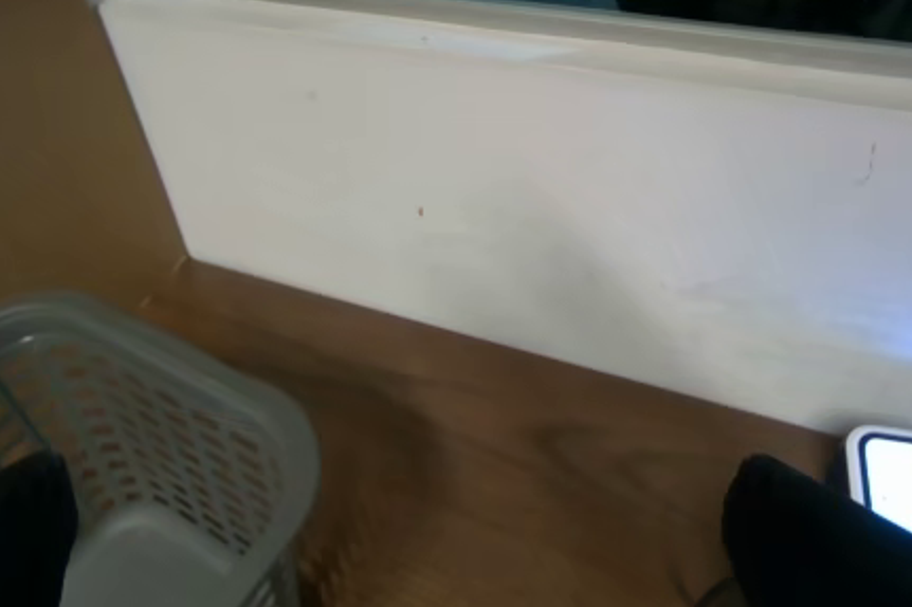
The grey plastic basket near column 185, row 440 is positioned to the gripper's left.
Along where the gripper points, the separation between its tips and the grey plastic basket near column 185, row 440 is 31.9 cm.
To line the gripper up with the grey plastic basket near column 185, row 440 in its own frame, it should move 15.4 cm left and 27.7 cm down.
